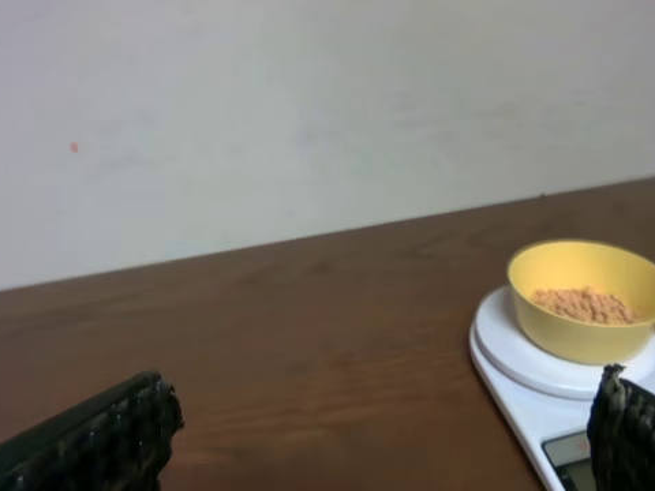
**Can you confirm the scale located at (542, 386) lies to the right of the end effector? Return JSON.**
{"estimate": true}

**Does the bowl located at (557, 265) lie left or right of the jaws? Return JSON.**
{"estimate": "right"}

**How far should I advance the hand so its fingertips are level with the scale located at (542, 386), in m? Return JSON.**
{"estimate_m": 0.167}

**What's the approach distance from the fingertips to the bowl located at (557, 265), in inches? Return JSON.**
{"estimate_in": 10.7}

